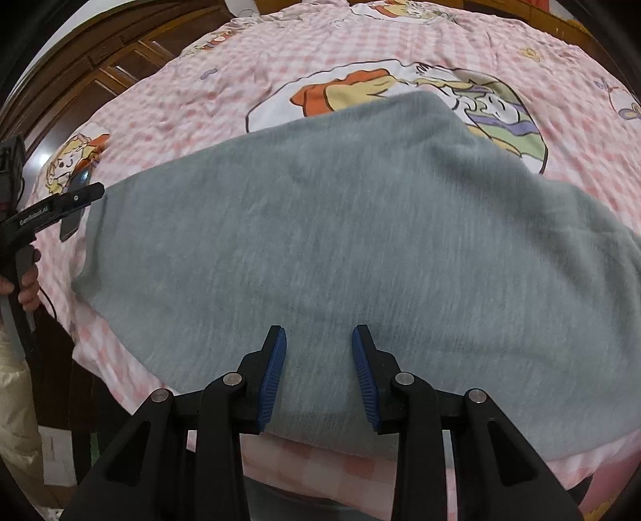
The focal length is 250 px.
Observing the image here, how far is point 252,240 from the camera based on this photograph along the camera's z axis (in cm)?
14.1

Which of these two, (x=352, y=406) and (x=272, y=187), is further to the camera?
(x=272, y=187)

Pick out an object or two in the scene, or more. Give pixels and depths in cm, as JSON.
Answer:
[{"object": "pants", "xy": [353, 248], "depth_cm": 12.5}]

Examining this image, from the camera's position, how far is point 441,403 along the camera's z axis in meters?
0.07

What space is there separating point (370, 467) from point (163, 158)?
0.39m

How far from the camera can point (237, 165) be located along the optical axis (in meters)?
0.15

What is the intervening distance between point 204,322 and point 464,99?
30.4cm

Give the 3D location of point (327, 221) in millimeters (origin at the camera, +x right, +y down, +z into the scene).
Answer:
(3, -26, 132)

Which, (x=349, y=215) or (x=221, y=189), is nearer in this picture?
(x=349, y=215)

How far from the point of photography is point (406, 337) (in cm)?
10.9

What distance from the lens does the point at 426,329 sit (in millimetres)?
107

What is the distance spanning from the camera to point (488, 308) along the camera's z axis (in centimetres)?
10.2

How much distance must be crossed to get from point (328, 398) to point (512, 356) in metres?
0.10

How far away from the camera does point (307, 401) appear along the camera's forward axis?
0.373 ft

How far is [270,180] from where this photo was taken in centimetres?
14.6

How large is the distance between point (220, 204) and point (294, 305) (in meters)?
0.09

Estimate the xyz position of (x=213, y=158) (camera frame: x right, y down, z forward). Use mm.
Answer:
(-82, -84, 161)

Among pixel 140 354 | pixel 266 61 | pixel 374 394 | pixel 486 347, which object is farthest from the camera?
pixel 266 61
